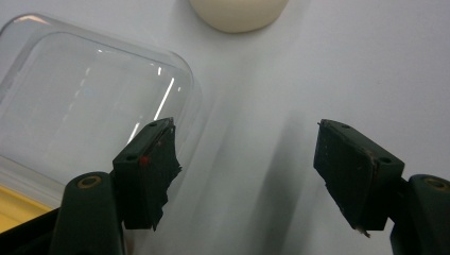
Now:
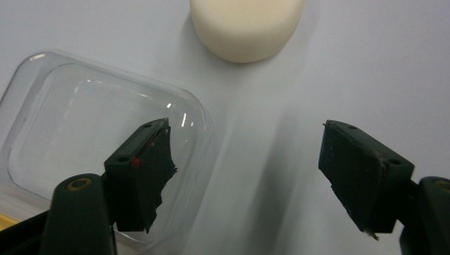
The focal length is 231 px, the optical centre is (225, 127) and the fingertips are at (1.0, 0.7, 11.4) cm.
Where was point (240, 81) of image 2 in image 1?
[232, 52]
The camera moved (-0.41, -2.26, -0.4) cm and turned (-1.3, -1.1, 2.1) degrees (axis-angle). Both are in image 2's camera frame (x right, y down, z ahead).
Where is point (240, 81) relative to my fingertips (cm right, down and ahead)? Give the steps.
Match in image 1: (232, 52)
Lens distortion: small
Without the rotation = (232, 52) rotated by (1.3, 1.1, -2.1) degrees = (234, 46)
Shift in y = 46 − 81 = -35 px
Pixels from centre = 46 − 127 = -81 px
Depth = (focal length × move down − pixels from centre × move ahead) / shift = (231 × (-2.26) − (-81) × (-0.4)) / (-35) = (-522.06 − 32.4) / (-35) = -554.46 / (-35) = 15.8 cm
Right of the camera = (x − centre x) × depth / focal length = (240 − 225) × 15.8 / 231 = 1.0 cm
Down from the camera = (y − centre y) × depth / focal length = (81 − 127) × 15.8 / 231 = -3.1 cm
From the fingertips = (right, down, depth) − fingertips = (1.0, -3.1, 15.8) − (1.0, 0.7, 11.4) = (0.0, -3.8, 4.4) cm
Between the fingers? no
